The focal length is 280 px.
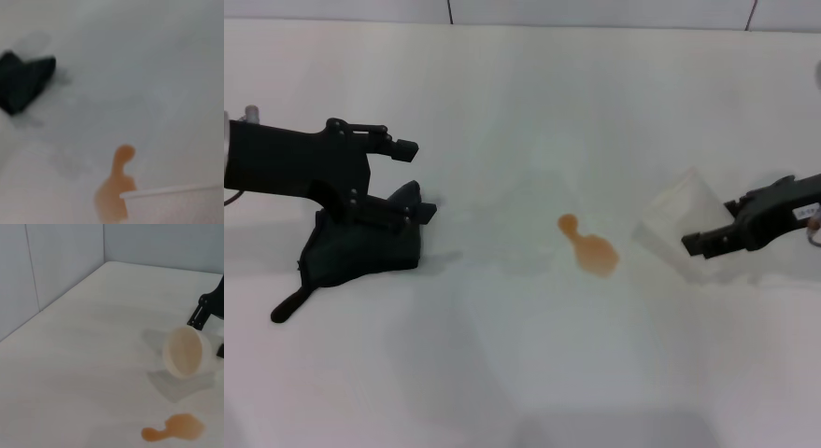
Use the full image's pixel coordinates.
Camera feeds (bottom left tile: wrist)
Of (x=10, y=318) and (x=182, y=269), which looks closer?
(x=10, y=318)

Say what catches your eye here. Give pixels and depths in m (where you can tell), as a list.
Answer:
- grey wall (27, 275): 0.589 m
- white paper cup (186, 353)

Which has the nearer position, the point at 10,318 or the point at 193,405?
the point at 193,405

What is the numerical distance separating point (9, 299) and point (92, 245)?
1.278ft

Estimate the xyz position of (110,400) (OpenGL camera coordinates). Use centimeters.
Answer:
(-0.2, -9.6, -42.1)

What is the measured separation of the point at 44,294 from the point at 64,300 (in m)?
0.06

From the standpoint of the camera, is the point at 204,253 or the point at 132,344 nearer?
the point at 132,344

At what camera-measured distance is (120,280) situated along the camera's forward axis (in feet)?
2.73

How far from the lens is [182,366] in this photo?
43.2 centimetres

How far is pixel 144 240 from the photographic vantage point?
89.8 centimetres

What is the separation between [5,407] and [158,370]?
245 millimetres

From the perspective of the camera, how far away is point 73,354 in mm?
517

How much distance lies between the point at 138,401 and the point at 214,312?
0.17 m

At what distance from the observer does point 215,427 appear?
382 millimetres

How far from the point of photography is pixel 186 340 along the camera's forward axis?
1.416 feet

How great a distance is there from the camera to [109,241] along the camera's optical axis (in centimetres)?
93.6

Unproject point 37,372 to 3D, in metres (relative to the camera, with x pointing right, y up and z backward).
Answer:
(-0.122, -0.061, -0.476)

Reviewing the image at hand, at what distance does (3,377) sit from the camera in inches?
18.28
